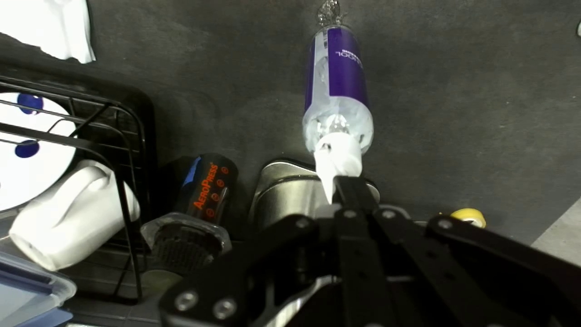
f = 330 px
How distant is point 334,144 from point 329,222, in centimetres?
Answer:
roughly 7.3 centimetres
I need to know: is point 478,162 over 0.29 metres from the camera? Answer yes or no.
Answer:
yes
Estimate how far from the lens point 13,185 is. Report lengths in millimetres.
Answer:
roughly 329 millimetres
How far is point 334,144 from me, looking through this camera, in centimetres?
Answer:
roughly 19.3 centimetres
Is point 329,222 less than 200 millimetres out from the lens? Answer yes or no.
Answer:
yes
